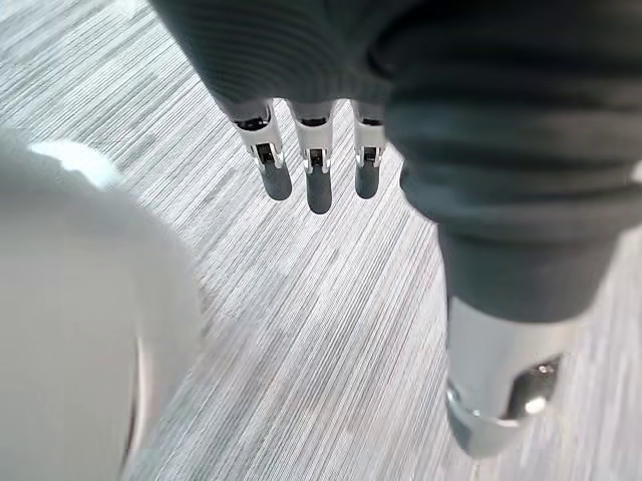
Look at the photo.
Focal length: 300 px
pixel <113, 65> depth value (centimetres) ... 48.9
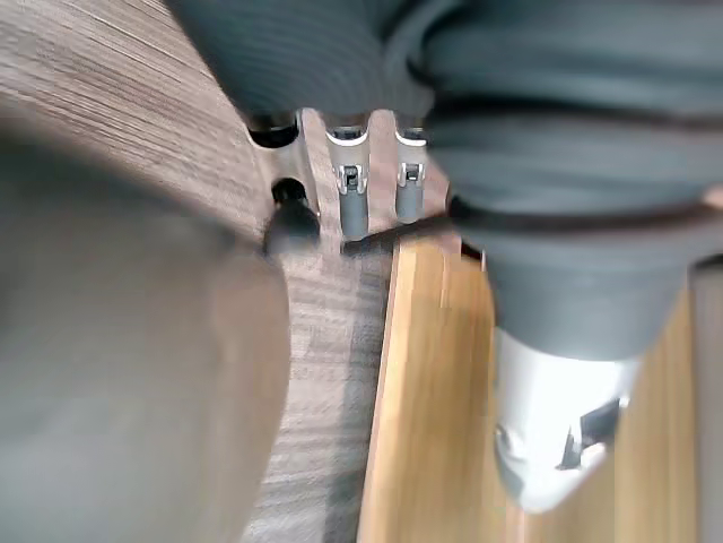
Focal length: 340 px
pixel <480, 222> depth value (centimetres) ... 5.7
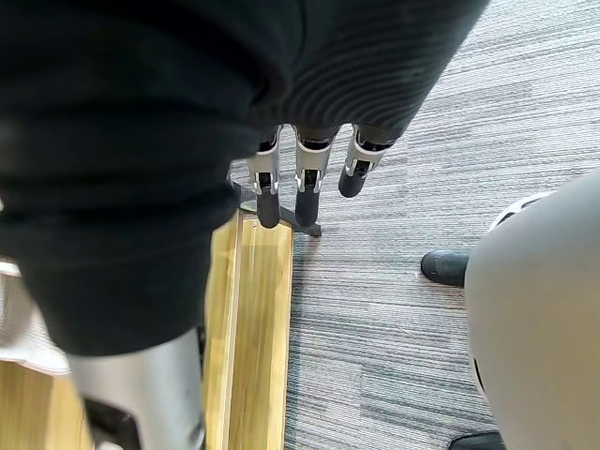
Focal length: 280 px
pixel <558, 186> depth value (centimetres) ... 44.6
